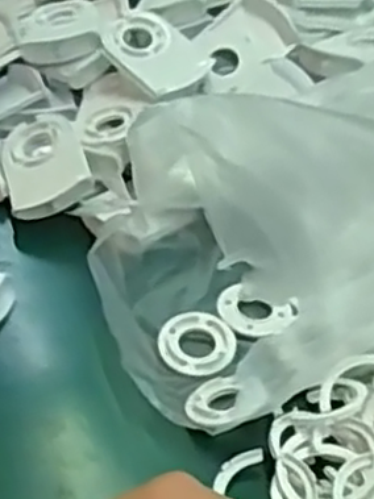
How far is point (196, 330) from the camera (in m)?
0.522
